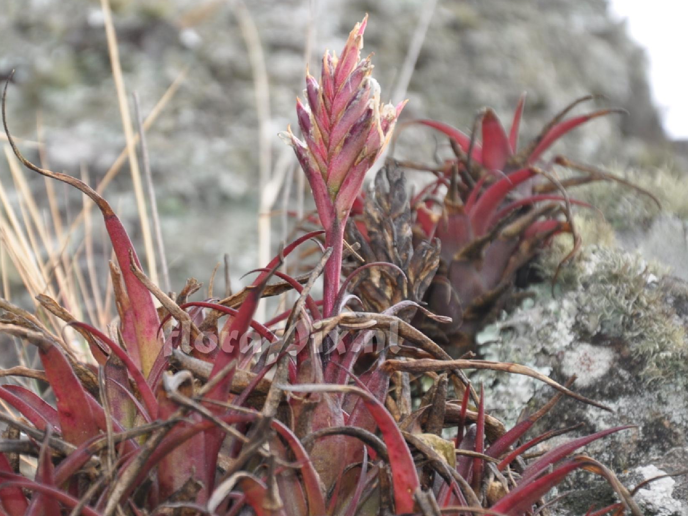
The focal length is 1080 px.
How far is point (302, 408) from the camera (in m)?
0.447
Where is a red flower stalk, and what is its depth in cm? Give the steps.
Pixel: (340, 143)
Edges: (325, 315), (366, 16)
Span in the image = sqrt((366 - 325)**2 + (315 - 16)**2) = 302 px
Physical span ~ 12.6 cm
Depth = focal length * physical span / span in the image = 1080 * 12.6 / 302 = 45.1 cm
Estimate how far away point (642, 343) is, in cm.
61.1
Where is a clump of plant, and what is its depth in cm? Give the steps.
Pixel: (477, 220)
Edges: (383, 307), (589, 96)
Span in the image = sqrt((589 - 383)**2 + (307 - 96)**2) = 295 px
Physical span ~ 17.4 cm
Depth = focal length * physical span / span in the image = 1080 * 17.4 / 295 = 63.7 cm
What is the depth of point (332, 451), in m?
0.454
